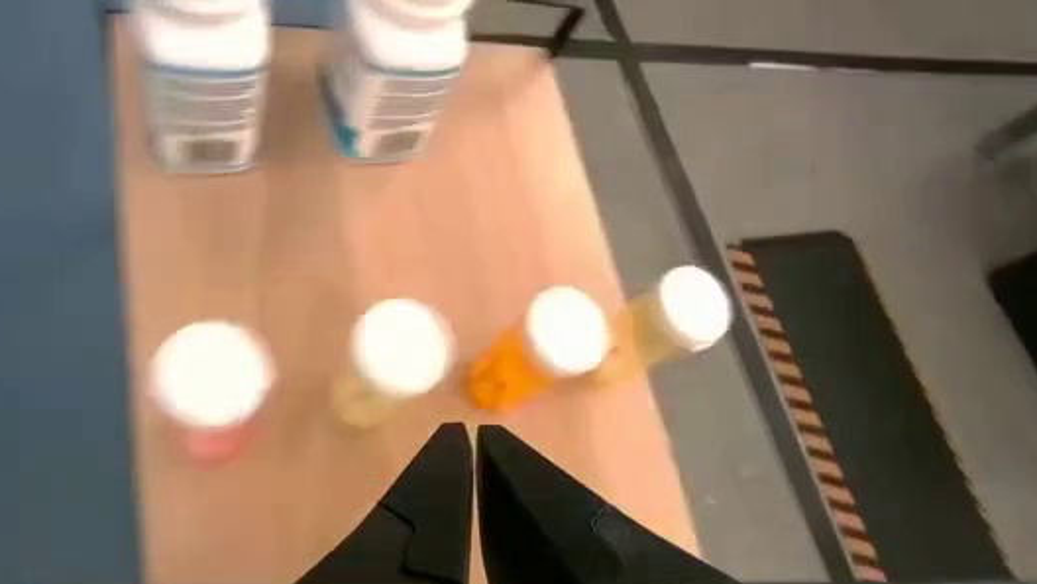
Would the centre of the photo get closer to the bottle at (203, 38) if the bottle at (203, 38) were nudged slightly leftward?
Options: yes | no
Answer: no
Trimming one side off the image so that the white cap at (213, 372) stays in, which side goes, the right or left?
Options: right | left
Answer: right
